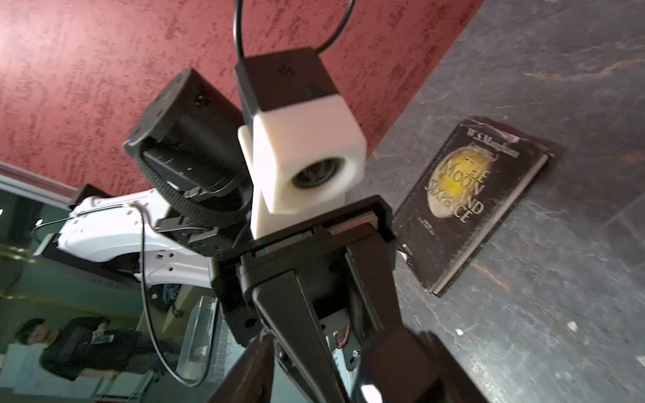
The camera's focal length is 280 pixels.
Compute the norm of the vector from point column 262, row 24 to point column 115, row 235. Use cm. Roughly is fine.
Approximately 42 centimeters.
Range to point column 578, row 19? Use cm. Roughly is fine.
Approximately 34 centimeters.
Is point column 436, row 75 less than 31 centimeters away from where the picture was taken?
No.
